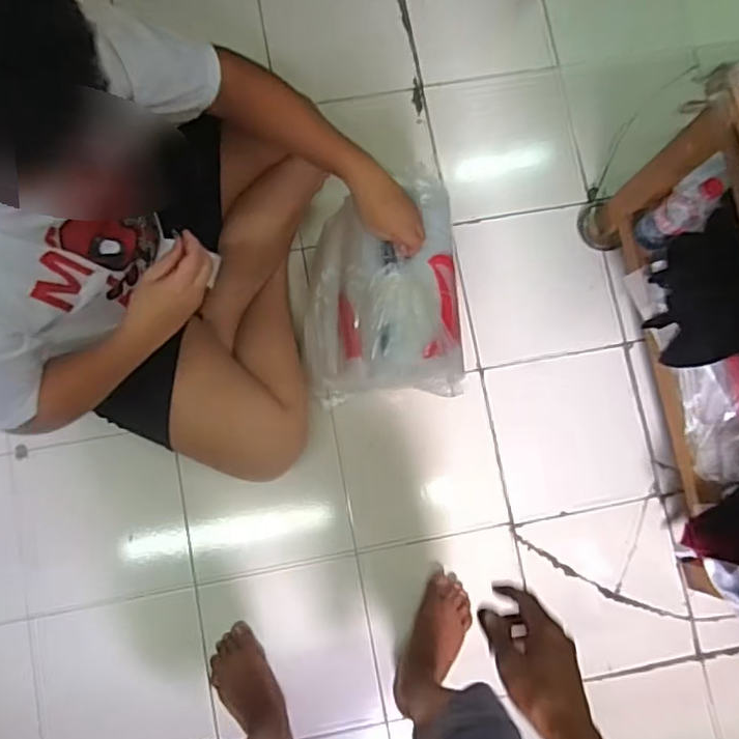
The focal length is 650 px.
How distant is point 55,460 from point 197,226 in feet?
1.629

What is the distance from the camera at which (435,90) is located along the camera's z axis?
50.06 inches

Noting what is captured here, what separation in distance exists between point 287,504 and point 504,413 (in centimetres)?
43.3

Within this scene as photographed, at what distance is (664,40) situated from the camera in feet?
4.083

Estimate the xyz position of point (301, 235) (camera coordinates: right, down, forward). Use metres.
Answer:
(-0.133, -0.259, 1.259)

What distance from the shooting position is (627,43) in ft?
4.159

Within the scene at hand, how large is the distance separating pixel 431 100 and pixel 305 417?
0.675 meters

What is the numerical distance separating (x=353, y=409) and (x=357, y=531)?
0.721 feet

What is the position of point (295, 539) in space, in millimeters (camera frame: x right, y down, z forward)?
(-134, 310, 1179)

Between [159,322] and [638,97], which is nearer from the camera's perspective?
[159,322]

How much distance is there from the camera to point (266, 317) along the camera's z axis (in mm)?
1138

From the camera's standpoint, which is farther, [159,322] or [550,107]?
[550,107]

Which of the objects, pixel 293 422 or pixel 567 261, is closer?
pixel 293 422

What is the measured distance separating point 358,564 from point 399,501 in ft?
0.443

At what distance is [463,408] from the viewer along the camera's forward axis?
120.3 cm

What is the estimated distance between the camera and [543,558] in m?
1.171

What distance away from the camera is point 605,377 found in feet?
3.988

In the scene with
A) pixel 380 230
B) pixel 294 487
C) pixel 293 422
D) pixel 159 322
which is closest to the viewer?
pixel 159 322

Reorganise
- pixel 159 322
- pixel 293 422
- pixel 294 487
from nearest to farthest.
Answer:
pixel 159 322 < pixel 293 422 < pixel 294 487

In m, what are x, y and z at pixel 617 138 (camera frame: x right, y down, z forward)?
(0.483, -0.451, 1.266)

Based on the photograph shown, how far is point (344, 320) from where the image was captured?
1007 mm

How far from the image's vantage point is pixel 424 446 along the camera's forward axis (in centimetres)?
119.9

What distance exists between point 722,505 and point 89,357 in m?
0.978
